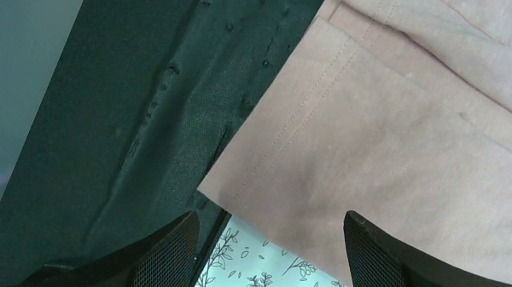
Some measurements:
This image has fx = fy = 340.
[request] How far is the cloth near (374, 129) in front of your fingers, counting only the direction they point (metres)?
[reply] 0.053
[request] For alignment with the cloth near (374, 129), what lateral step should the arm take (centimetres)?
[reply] right: 5.5
